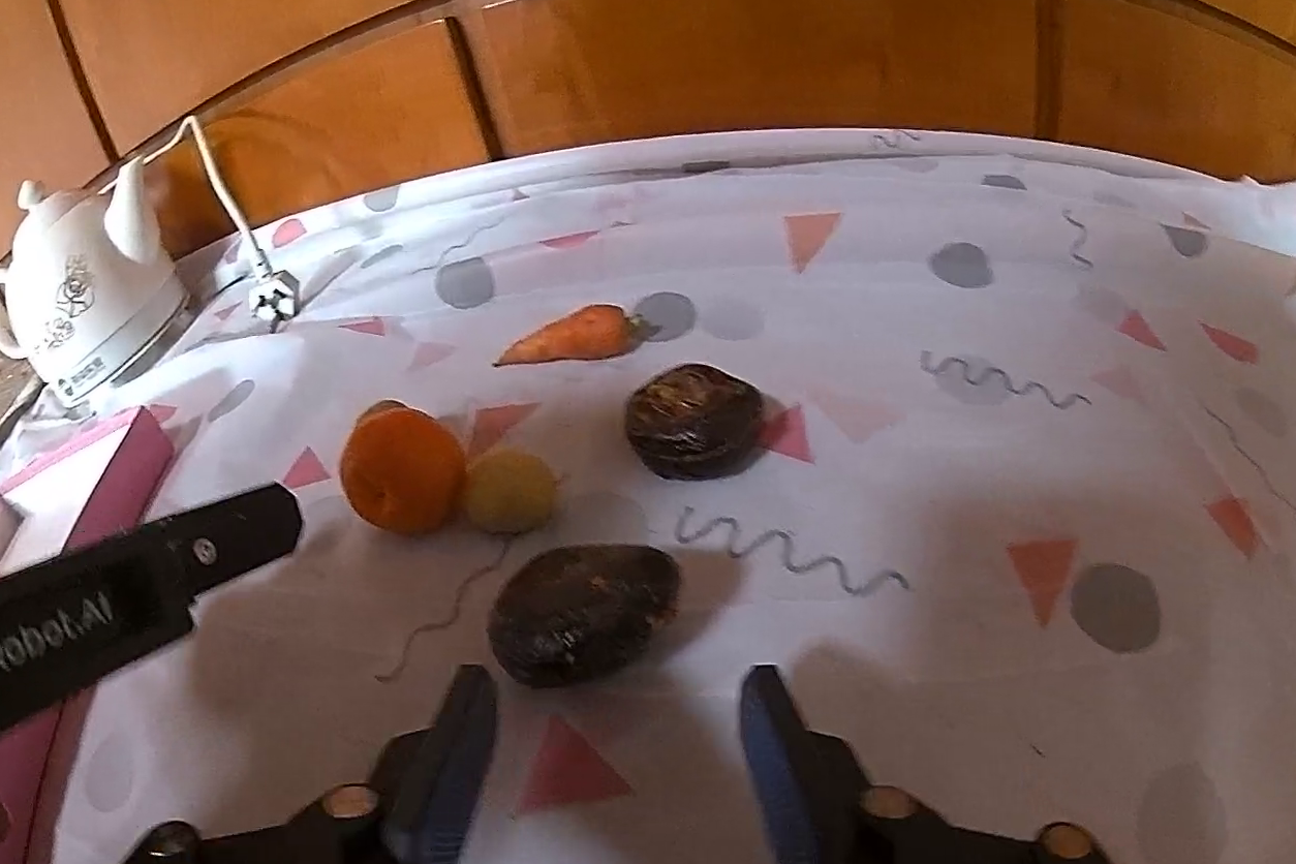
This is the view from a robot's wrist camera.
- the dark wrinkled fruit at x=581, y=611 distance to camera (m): 0.135
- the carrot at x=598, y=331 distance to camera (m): 0.239
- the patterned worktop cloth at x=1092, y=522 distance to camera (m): 0.151
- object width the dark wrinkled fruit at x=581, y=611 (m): 0.043
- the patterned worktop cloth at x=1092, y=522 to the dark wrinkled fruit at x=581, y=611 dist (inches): 6.0
